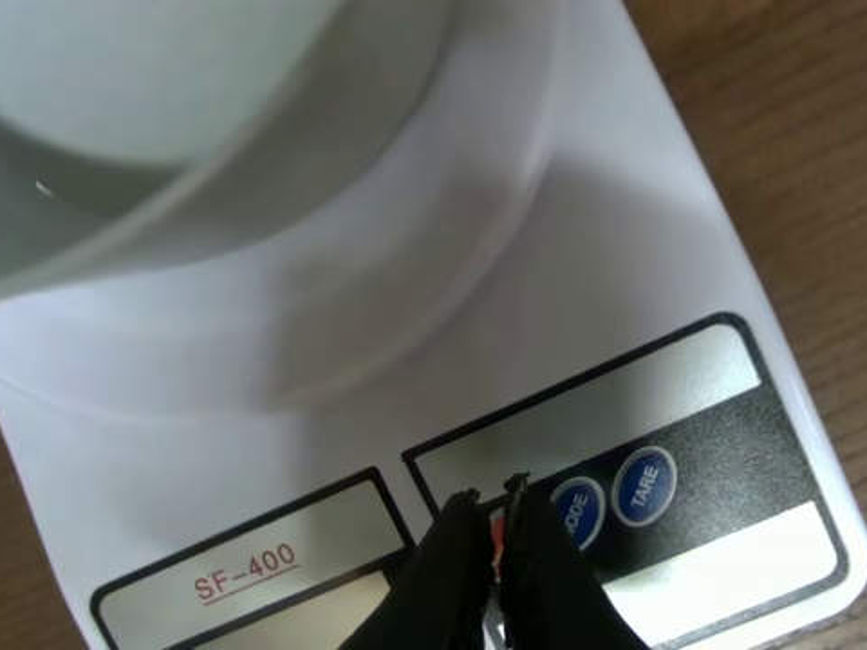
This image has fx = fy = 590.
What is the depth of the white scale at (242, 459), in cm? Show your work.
Real size: about 15.0 cm
Opposite edges: (63, 590), (747, 259)
Apparent size = sqrt((747 - 63)^2 + (590 - 259)^2) = 760 px
Depth = focal length * real size / apparent size = 590 * 15.0 / 760 = 11.6 cm
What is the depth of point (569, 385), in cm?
10.9
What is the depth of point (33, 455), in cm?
11.9
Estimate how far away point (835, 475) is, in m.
0.107
